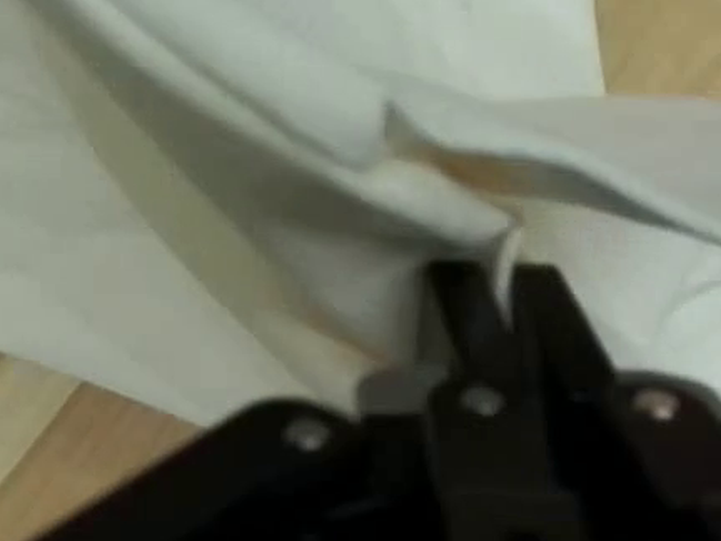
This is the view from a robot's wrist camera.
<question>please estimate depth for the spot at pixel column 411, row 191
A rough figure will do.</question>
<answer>The depth is 0.17 m.</answer>
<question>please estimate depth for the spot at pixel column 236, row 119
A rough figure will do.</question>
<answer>The depth is 0.18 m.</answer>
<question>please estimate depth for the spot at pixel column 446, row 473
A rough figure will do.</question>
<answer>The depth is 0.11 m.</answer>
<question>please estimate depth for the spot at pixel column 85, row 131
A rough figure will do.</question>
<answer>The depth is 0.34 m.</answer>
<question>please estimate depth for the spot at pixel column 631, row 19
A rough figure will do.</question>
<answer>The depth is 0.44 m.</answer>
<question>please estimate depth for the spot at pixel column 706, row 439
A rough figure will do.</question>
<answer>The depth is 0.12 m.</answer>
